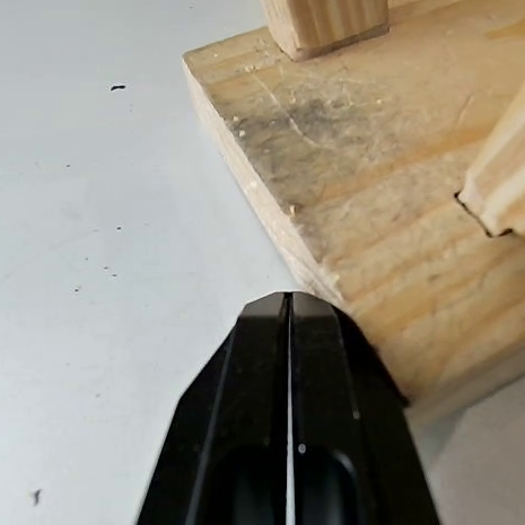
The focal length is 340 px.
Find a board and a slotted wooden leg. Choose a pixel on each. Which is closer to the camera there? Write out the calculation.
Board: at (349, 146), depth ≈ 10.4 cm
Slotted wooden leg: at (314, 17), depth ≈ 12.7 cm
Depths: 10.4 < 12.7
Answer: board
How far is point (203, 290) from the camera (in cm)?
11.5
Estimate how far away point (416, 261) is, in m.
0.084
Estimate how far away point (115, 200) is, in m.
0.136
